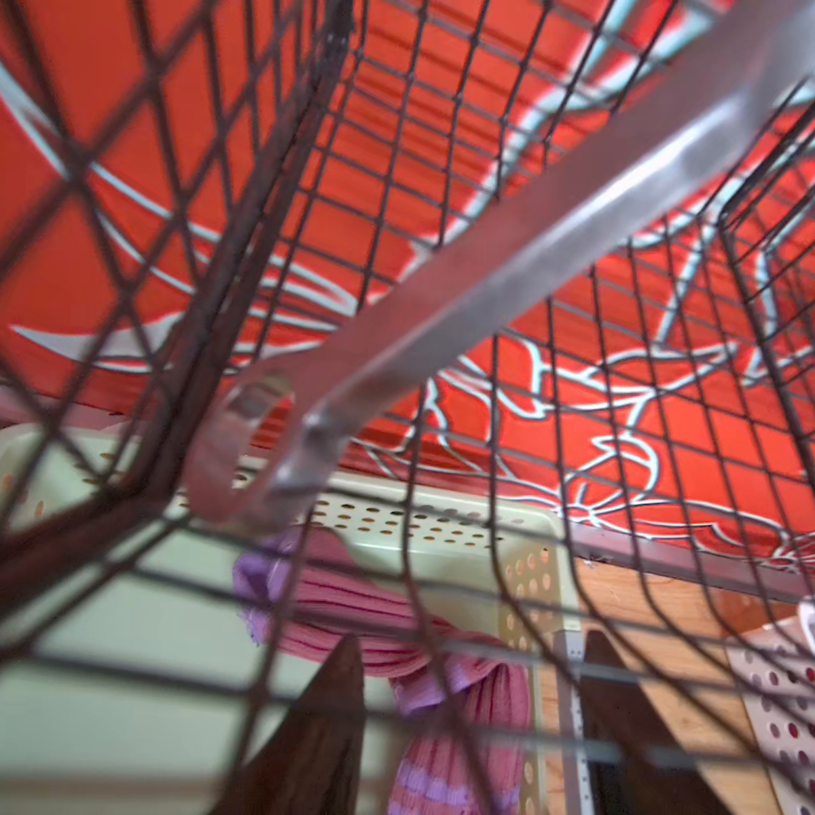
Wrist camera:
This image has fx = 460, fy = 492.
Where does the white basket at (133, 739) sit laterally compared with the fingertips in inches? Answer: 6.6 to the left
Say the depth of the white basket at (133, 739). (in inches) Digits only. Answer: 8.9
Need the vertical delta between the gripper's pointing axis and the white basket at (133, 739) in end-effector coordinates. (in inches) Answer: 6.2 down
